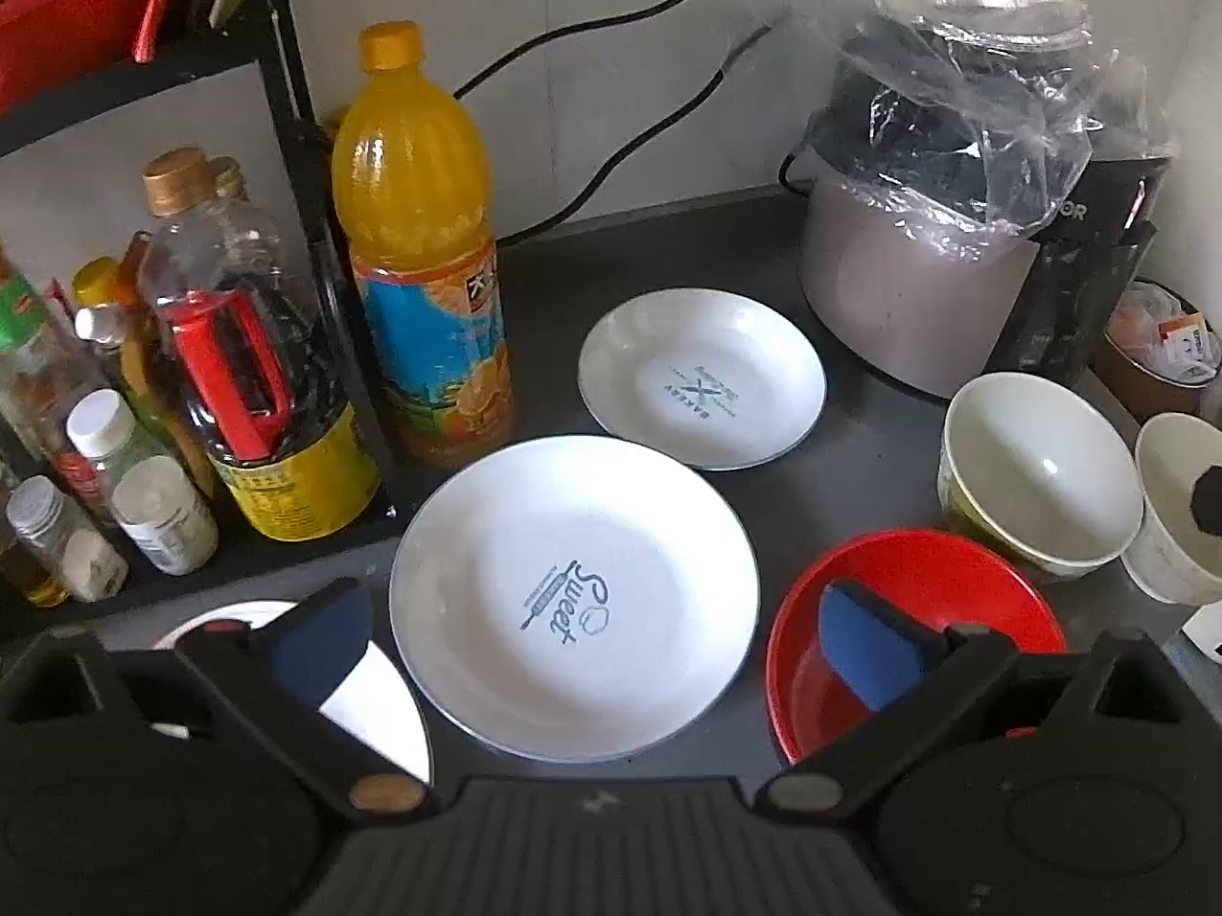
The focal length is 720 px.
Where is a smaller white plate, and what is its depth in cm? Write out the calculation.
Position in the image: (701, 389)
Edges: (591, 328), (816, 423)
Apparent size = sqrt((816 - 591)^2 + (423 - 328)^2) = 244 px
True size ≈ 17.7 cm
Depth = focal length * true size / apparent size = 720 * 17.7 / 244 = 52.2 cm
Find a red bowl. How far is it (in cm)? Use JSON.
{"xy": [988, 591], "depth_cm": 34.4}
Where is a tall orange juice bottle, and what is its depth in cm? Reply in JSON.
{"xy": [423, 236], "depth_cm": 33.9}
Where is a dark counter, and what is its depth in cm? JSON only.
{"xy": [853, 428], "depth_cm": 50.4}
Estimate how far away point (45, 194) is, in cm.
37.5
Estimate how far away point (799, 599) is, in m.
0.334
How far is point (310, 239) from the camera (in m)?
0.319
